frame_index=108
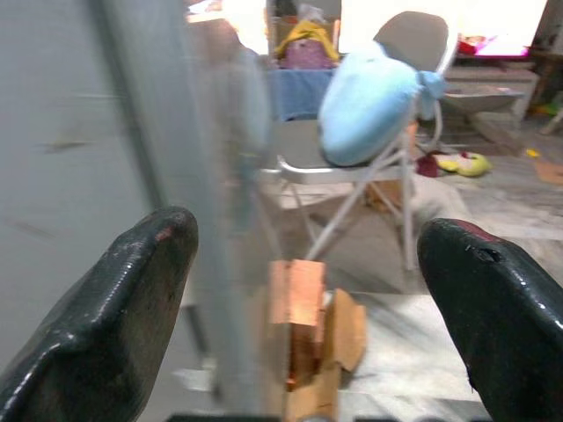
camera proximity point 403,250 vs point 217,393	Point 217,393.
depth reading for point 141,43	6 in.
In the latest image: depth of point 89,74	7 in.
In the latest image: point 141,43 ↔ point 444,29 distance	35 in.
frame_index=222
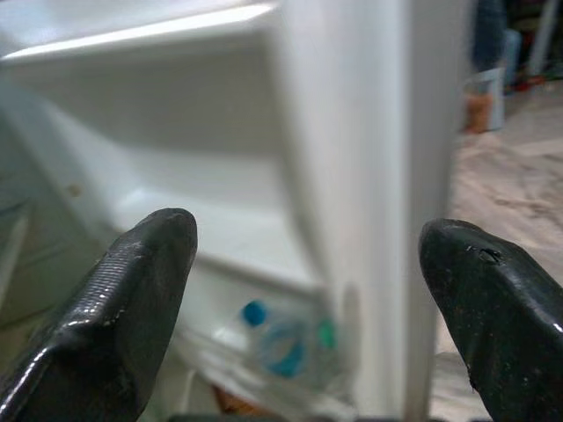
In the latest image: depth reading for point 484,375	3 in.
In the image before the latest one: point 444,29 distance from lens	34 in.
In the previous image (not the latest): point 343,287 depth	43 in.
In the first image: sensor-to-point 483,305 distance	3 in.
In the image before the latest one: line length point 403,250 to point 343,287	11 in.
